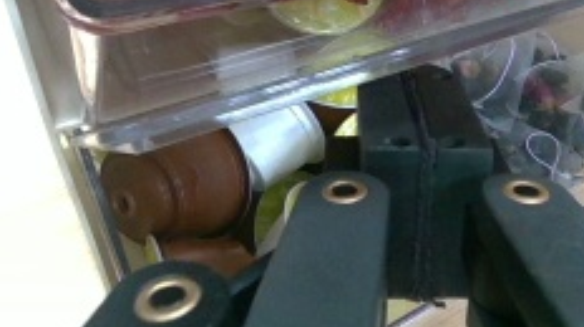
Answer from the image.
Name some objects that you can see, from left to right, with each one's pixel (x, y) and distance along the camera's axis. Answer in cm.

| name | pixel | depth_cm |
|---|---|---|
| brown coffee capsule | [200, 184] | 18.2 |
| brown coffee capsule | [225, 257] | 17.1 |

